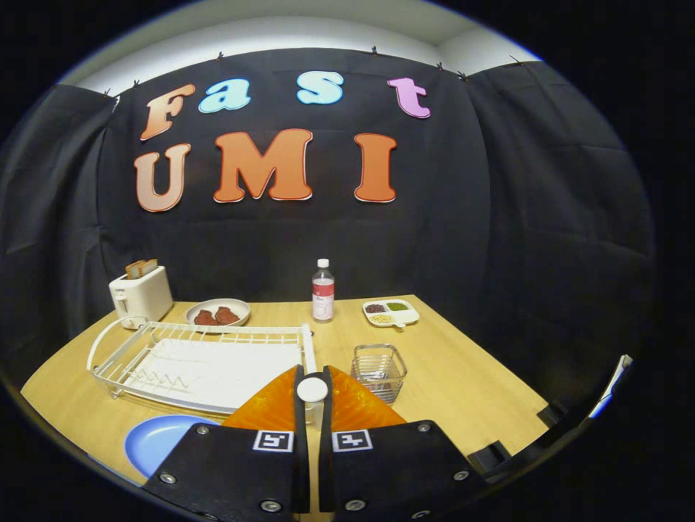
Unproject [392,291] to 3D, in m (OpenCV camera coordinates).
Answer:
(0.178, 0.131, 0.904)

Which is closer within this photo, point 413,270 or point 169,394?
point 169,394

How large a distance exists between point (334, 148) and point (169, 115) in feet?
2.400

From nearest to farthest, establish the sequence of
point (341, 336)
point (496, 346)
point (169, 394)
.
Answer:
point (169, 394), point (341, 336), point (496, 346)

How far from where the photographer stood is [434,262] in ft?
2.982

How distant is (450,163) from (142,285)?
1.155 metres

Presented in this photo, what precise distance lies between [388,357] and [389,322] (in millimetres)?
243

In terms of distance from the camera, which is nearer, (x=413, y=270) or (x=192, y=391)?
(x=192, y=391)

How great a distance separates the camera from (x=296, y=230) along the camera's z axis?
30.95 inches

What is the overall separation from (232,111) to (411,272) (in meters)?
0.994

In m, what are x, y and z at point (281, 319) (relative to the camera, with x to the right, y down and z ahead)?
(-0.180, 0.187, 0.625)

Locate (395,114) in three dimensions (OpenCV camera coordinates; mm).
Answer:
(217, -657, 754)

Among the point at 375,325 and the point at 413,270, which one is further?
the point at 413,270

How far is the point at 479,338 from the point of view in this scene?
91.3 centimetres

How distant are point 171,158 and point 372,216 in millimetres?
814

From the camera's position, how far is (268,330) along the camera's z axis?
446 mm

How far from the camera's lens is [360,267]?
856 mm

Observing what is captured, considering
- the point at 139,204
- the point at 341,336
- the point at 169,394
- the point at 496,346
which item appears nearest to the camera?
the point at 169,394

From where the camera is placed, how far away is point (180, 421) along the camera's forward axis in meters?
0.185

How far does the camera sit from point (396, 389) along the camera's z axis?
0.314m

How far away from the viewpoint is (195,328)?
0.418m

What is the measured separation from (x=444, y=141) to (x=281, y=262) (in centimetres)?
86.3

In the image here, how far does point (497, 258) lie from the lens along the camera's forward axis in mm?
842
